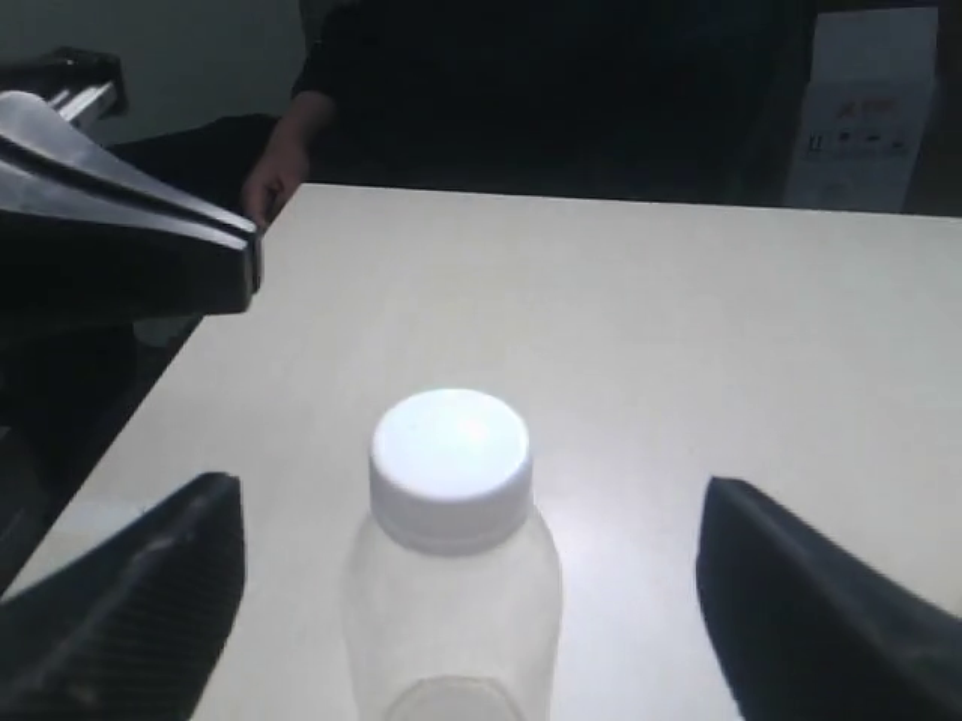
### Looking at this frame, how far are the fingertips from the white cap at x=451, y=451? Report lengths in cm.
5.1 centimetres

